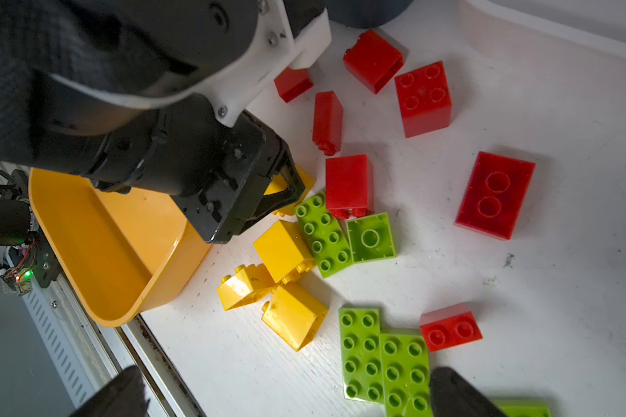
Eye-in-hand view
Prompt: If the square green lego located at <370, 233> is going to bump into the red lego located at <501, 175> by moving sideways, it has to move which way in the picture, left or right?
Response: right

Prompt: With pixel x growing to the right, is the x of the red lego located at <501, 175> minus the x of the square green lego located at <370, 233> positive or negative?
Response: positive

